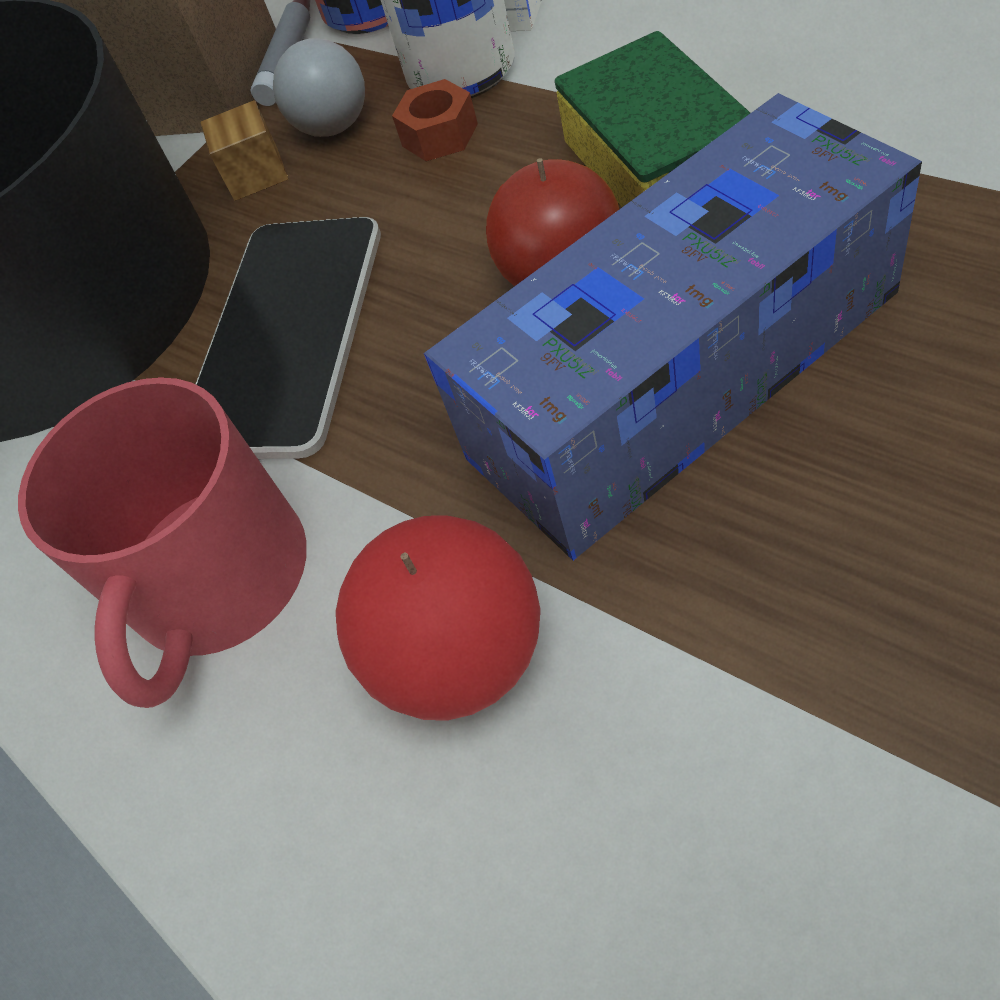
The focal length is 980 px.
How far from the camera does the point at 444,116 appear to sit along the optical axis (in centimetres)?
52.7

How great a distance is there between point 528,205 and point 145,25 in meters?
0.278

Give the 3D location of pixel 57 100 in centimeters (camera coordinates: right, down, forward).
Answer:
(-24.5, -22.1, 54.2)

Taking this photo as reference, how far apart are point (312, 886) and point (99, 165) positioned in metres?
0.318

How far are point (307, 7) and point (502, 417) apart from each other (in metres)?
0.437

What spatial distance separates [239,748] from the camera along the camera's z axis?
0.371 meters

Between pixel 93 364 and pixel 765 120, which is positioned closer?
pixel 765 120

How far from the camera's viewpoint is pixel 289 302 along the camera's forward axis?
1.604 ft

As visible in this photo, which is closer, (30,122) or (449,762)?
(449,762)

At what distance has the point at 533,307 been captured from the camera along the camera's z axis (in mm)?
366

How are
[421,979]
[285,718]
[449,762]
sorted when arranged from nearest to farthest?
[421,979]
[449,762]
[285,718]

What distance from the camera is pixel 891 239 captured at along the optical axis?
0.390 meters

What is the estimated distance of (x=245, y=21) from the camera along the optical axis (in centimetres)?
59.8

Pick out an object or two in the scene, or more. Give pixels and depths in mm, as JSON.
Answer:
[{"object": "marker", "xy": [278, 43], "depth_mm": 609}, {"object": "nut", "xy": [438, 129], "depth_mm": 527}]

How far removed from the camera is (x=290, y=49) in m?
0.539

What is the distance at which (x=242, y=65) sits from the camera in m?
0.596

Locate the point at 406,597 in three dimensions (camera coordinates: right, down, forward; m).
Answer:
(-0.030, 0.031, 0.315)

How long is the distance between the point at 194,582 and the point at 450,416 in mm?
118
